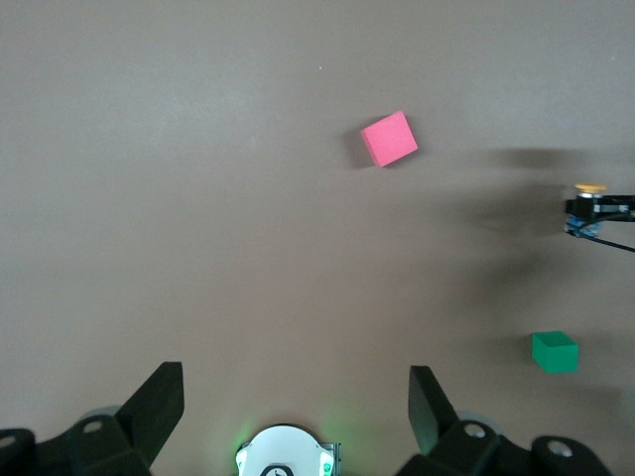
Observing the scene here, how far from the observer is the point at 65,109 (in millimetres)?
603

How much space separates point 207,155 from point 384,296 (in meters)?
0.38

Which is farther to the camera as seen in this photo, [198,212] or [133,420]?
[198,212]

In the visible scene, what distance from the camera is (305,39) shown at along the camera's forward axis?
0.57 m

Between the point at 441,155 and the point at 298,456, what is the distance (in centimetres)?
57.9

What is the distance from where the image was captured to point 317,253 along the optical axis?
0.65 meters

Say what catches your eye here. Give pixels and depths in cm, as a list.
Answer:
- held button [589,190]: 51.7 cm

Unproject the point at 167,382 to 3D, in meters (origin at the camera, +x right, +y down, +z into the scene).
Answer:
(-0.054, 0.049, 0.135)

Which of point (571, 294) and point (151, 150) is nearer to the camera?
point (151, 150)

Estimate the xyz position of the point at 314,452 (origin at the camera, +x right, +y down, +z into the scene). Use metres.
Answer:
(-0.012, 0.395, 0.717)

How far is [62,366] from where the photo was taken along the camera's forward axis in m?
0.71

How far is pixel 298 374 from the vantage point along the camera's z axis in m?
0.70

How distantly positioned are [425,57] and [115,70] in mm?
473

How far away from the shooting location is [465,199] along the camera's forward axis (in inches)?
24.50

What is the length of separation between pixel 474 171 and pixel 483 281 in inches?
7.40

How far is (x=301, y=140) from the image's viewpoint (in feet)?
1.99

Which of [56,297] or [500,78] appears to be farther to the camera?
[56,297]

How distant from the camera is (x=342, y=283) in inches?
26.04
